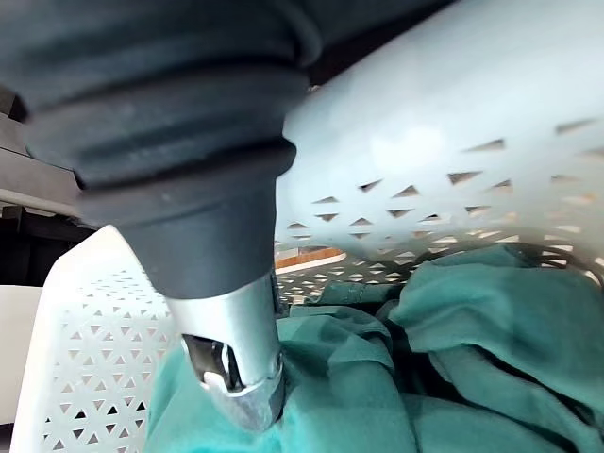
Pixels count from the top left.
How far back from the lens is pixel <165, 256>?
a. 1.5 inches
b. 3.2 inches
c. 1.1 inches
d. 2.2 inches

d. 2.2 inches

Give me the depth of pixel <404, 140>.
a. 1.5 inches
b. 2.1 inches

b. 2.1 inches

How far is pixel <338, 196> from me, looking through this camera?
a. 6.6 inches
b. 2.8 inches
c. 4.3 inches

b. 2.8 inches

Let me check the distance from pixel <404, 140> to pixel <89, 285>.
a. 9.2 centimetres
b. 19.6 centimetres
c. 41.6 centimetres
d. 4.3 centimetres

b. 19.6 centimetres

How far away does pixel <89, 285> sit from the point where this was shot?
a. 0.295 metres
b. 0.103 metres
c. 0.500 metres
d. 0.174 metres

d. 0.174 metres

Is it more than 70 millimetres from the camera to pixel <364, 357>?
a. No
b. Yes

b. Yes

